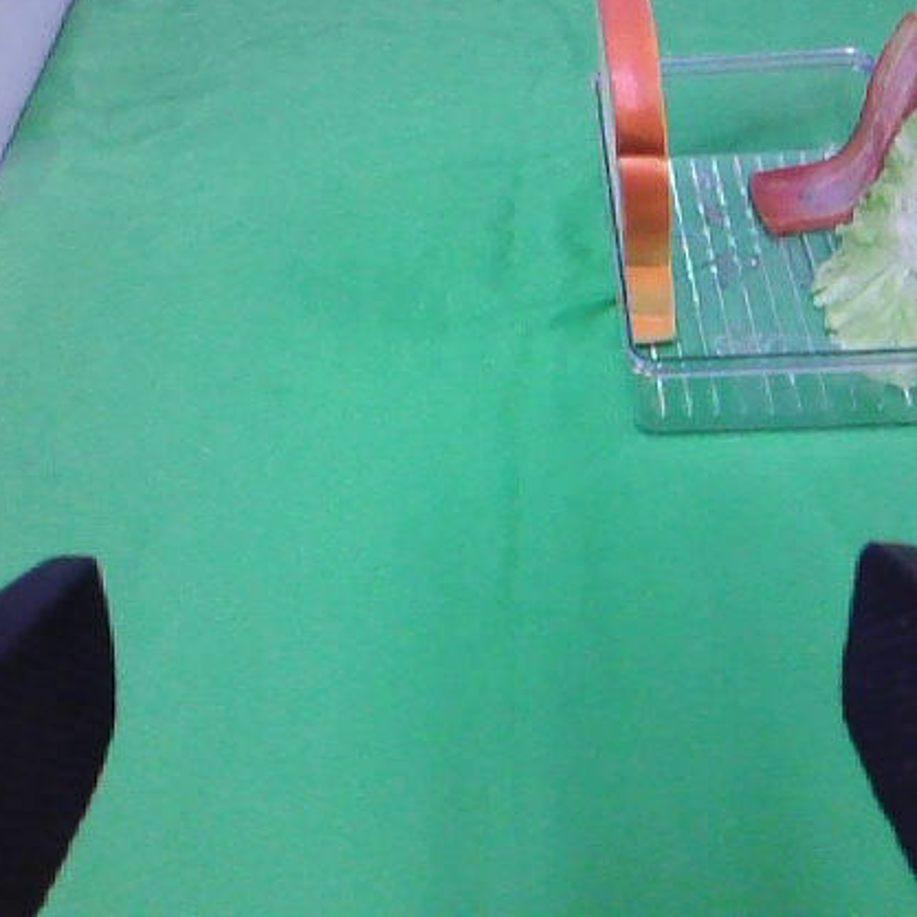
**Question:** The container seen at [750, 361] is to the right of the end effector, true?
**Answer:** Yes

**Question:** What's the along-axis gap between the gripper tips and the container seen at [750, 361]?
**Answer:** 272 mm from the fingertips.

